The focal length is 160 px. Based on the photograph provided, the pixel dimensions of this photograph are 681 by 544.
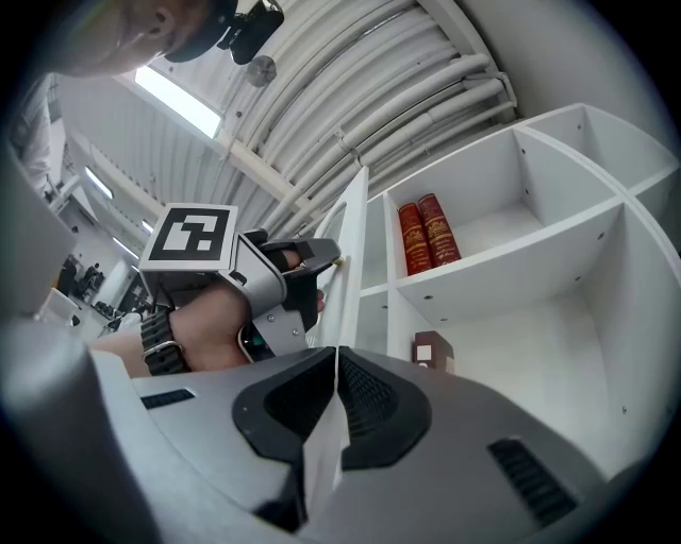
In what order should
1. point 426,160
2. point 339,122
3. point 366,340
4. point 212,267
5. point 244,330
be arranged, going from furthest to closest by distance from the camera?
point 339,122 → point 426,160 → point 366,340 → point 244,330 → point 212,267

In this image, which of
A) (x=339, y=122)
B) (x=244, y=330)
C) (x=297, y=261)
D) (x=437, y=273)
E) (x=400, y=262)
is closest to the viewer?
(x=244, y=330)

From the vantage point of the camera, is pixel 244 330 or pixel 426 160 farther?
pixel 426 160

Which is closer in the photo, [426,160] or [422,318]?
[422,318]

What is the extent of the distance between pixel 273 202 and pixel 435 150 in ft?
5.256

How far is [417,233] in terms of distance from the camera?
1.095ft

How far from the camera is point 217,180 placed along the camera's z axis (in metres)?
1.234

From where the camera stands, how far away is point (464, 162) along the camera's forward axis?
29.9 cm

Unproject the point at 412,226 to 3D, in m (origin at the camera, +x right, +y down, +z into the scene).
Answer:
(0.170, -0.101, 0.352)

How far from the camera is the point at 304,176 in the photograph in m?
1.020

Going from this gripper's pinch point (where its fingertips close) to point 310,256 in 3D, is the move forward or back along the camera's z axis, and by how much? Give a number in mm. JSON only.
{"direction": "forward", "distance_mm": 53}

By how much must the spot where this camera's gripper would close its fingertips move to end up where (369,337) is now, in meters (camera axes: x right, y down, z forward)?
(0.094, 0.144, 0.337)

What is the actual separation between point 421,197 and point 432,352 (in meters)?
0.398

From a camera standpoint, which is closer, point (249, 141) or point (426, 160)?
point (426, 160)

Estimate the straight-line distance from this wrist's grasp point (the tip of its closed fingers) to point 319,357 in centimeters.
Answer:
1.4

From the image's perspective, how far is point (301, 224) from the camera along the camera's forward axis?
4.505ft

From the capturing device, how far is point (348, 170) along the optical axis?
3.053 feet

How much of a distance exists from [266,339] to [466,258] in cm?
24.2

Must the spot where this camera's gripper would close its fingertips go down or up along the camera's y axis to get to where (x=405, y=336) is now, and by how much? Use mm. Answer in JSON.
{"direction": "down", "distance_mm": 43}

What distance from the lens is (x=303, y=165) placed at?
1.287 m

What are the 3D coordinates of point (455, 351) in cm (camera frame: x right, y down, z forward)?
(26.1, 18.3, 29.3)

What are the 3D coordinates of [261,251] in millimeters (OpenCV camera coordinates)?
(-68, -16, 131)

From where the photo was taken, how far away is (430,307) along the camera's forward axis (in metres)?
0.269

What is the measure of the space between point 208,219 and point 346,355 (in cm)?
14.4

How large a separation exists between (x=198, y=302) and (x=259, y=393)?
3.40 inches

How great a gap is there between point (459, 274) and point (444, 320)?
17.1cm

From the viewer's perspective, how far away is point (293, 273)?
0.477ft
